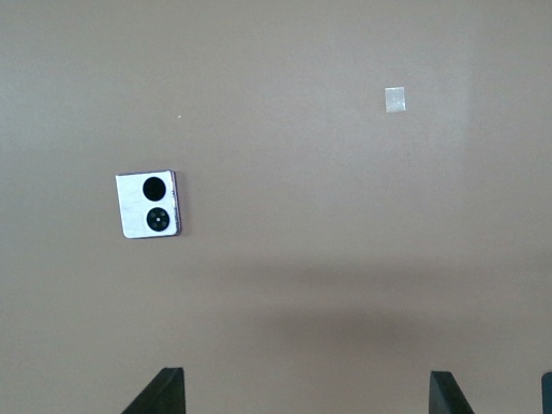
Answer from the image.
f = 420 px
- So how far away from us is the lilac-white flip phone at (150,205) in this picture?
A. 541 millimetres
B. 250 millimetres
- A
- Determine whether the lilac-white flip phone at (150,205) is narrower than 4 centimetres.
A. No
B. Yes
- A
